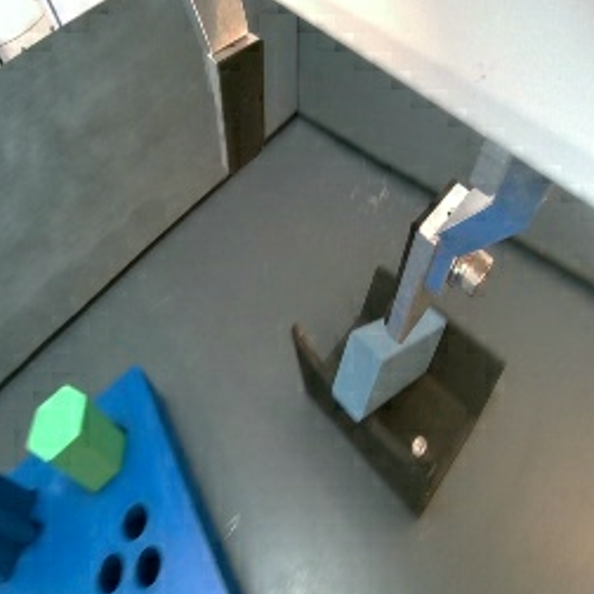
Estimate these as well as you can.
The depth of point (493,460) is 28.0 centimeters.
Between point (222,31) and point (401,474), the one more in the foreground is point (222,31).
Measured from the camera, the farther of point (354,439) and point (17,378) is point (17,378).
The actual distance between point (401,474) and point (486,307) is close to 16.5 centimeters.
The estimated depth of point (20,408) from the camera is 37.7 centimeters.
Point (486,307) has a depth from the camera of 34.3 centimeters.
